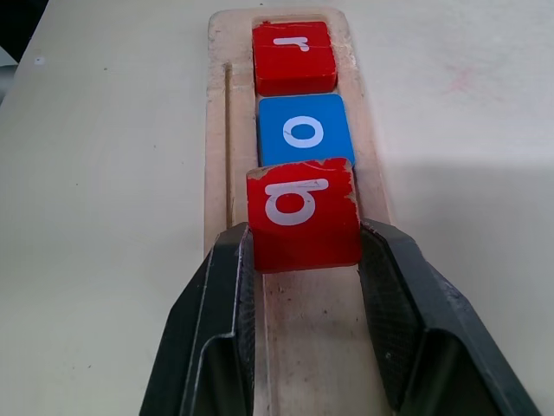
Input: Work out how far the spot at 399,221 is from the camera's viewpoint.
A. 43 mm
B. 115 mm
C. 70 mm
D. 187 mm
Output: B
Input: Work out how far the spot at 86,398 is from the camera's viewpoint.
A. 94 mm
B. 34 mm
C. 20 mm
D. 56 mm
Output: A
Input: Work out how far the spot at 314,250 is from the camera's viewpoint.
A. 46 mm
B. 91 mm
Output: B
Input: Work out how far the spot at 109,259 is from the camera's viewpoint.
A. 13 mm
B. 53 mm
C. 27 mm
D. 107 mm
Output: D
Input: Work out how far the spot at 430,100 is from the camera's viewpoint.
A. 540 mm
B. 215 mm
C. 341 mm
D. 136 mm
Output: D
